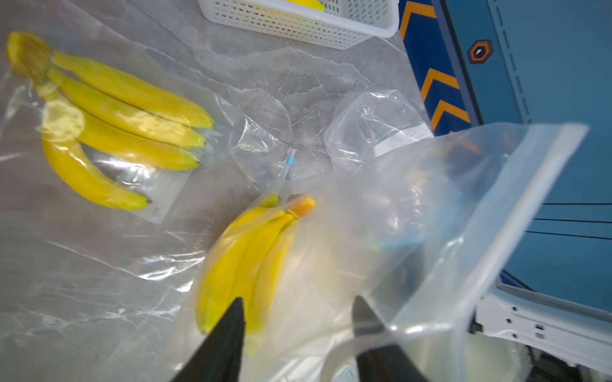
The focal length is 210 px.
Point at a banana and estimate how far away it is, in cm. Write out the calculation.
Location: (120, 114)
Endpoints: (116, 127), (127, 104)
Size in pixels = sqrt((127 - 116)^2 + (127 - 104)^2) = 25 px
Physical size: about 3.1 cm
Depth = focal length * physical size / size in pixels = 210 * 3.1 / 25 = 26.0 cm
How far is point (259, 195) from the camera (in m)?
0.362
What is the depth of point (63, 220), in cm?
26.5
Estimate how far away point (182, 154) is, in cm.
28.4
